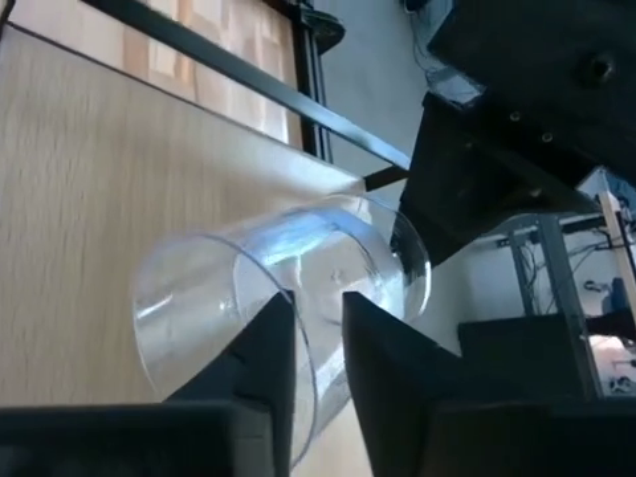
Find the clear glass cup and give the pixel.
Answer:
(263, 265)

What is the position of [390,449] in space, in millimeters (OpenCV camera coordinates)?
(13, 37, 77)

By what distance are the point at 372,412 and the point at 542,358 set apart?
8.146ft

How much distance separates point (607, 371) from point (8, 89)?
2.987 metres

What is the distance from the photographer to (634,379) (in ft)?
7.814

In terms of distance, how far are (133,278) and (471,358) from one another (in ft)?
8.378

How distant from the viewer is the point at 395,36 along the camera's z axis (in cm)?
299.2

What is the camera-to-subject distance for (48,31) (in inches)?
11.31

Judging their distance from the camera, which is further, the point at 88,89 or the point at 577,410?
the point at 88,89

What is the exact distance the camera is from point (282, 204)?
0.210 m

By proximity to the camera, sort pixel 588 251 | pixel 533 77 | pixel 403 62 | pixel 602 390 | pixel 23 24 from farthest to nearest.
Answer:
pixel 403 62 → pixel 588 251 → pixel 602 390 → pixel 23 24 → pixel 533 77

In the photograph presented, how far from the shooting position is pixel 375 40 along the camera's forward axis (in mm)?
2730

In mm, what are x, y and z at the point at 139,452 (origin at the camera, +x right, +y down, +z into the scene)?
(-15, 18, 35)

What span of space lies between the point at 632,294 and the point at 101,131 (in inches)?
109.61

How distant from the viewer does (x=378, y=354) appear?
0.081 metres

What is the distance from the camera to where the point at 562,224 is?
8.813 feet

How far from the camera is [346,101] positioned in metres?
2.292

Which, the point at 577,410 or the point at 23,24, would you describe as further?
the point at 23,24
